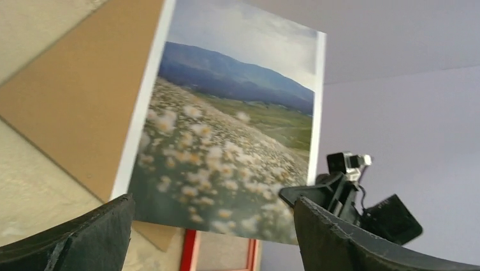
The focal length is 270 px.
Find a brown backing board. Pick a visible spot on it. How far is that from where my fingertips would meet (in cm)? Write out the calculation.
Where the fingertips would meet: pixel (214, 201), depth ≈ 14.8 cm
Brown backing board: pixel (64, 101), depth ≈ 29.0 cm
Ahead = object depth − fingertip depth = 29.0 − 14.8 = 14.2 cm
Right of the fingertips ≈ -16.8 cm
Down from the fingertips ≈ -8.2 cm
Distance = √(ahead² + right² + down²) = √(14.2² + (-16.8)² + (-8.2)²) = 23.5 cm
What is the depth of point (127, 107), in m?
0.365
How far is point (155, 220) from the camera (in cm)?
34.6
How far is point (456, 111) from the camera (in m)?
0.815
